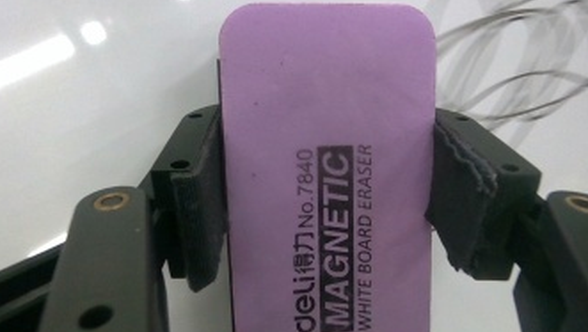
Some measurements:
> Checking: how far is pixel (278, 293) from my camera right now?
0.099 meters from the camera.
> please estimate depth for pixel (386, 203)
It's about 0.100 meters away.
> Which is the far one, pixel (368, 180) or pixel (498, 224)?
Pixel (368, 180) is more distant.
